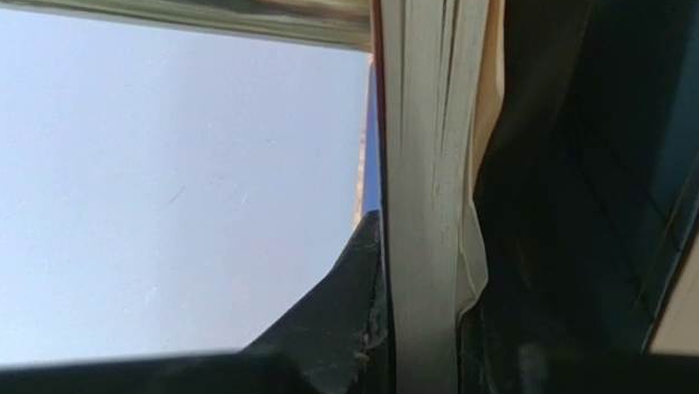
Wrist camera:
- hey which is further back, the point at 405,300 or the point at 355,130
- The more distant is the point at 355,130.
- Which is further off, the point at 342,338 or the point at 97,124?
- Farther: the point at 97,124
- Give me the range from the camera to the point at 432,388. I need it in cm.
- Approximately 9.9 cm.
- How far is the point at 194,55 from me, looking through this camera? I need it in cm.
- About 82.3 cm.
